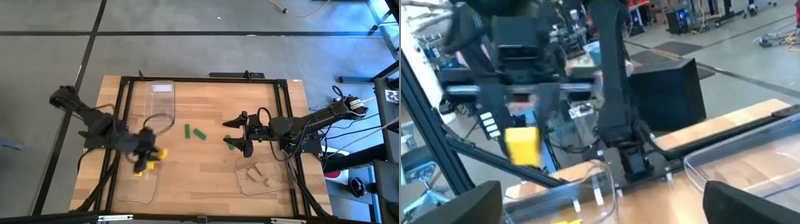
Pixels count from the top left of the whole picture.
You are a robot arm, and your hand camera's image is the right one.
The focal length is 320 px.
Input: how wide the bar seen at 523,146 is? A rough figure will do.
Output: 3 centimetres
Input: Quick one: depth of the bar seen at 523,146? A rough figure will do.
Output: 33 centimetres
